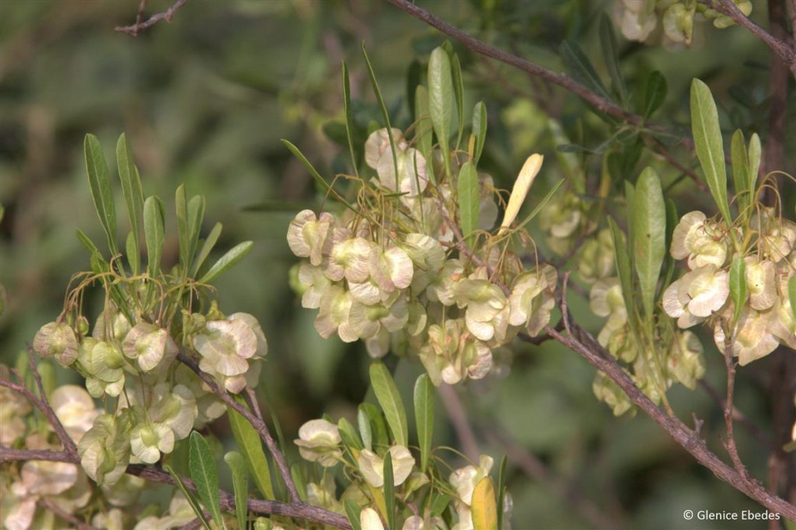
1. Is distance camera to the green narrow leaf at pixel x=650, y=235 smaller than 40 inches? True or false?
true
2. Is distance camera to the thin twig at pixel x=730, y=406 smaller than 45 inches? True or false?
true
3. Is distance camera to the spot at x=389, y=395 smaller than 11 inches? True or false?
false
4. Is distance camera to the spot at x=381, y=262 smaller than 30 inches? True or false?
true
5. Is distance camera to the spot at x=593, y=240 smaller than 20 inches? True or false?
false
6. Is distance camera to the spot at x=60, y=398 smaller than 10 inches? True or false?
false
